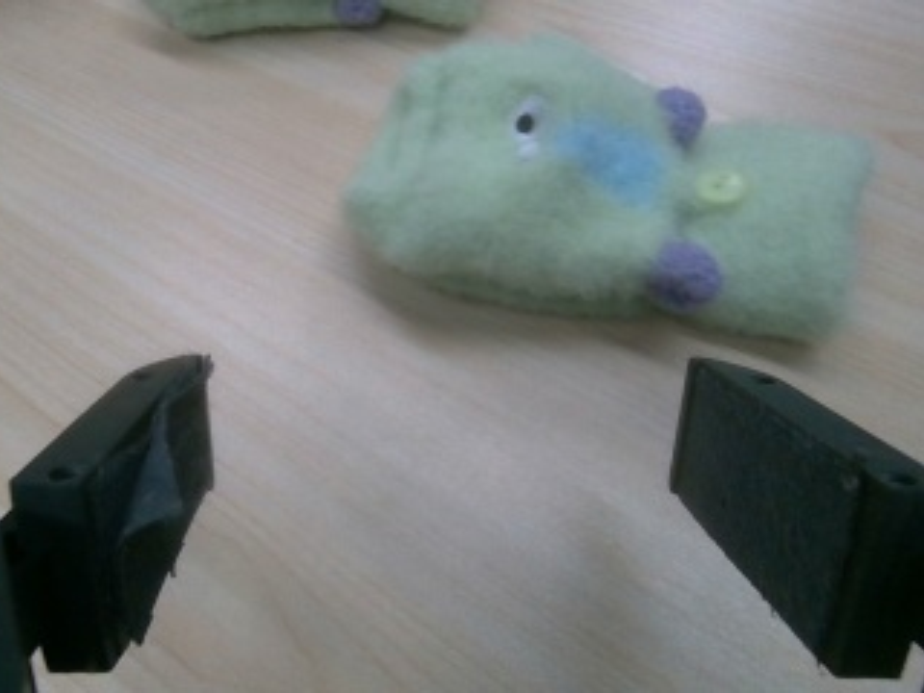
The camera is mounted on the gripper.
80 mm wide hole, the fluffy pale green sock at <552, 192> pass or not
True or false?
True.
